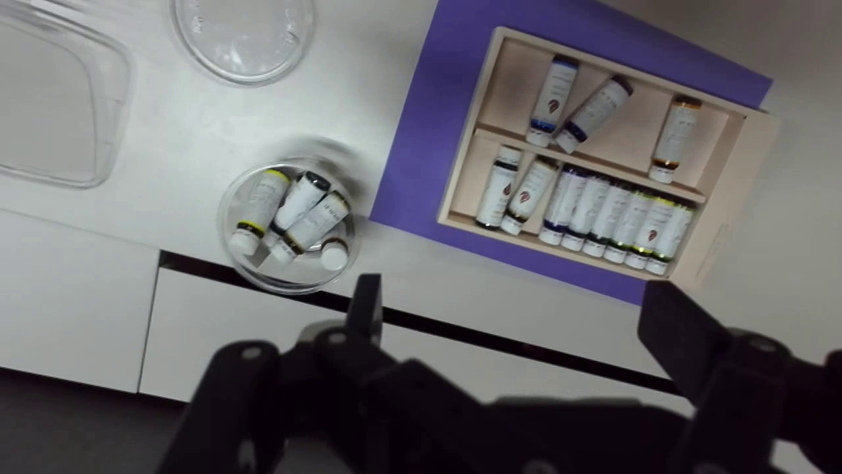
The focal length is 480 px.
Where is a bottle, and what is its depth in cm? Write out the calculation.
Position in the image: (609, 97)
Endpoints: (560, 146), (627, 79)
Apparent size = sqrt((627 - 560)^2 + (146 - 79)^2) = 95 px
True size: about 8.2 cm
Depth = focal length * true size / apparent size = 480 * 8.2 / 95 = 41.4 cm
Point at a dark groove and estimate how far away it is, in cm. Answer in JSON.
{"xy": [182, 264], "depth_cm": 48.4}
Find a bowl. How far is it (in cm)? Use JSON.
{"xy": [299, 277], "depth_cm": 45.7}
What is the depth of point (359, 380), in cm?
9.8
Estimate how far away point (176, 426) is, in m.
0.530
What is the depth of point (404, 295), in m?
0.512
